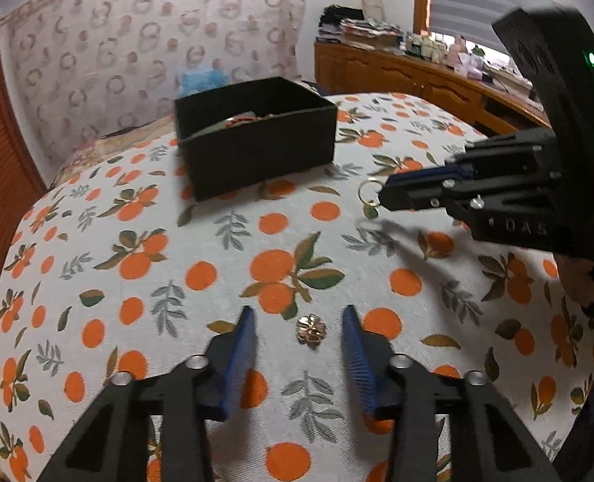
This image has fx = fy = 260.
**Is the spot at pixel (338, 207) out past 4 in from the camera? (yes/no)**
Yes.

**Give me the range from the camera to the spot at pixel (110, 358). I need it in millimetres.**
114

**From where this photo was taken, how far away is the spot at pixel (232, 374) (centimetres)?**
7.7

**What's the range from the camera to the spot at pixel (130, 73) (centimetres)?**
130.3

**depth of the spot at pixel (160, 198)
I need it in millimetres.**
206

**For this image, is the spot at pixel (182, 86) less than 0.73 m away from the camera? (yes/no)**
No.

